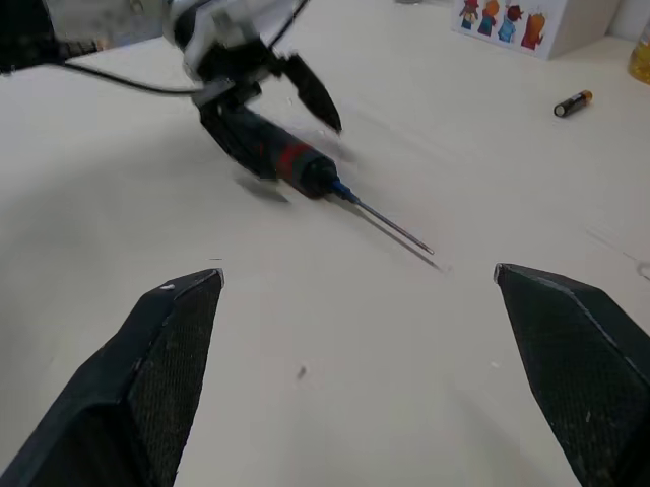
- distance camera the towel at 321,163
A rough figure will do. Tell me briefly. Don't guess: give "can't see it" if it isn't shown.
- can't see it
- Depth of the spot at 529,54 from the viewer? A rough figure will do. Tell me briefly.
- Maybe 52 cm.
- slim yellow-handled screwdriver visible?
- nope
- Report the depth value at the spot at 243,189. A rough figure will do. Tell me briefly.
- Depth: 34 cm.
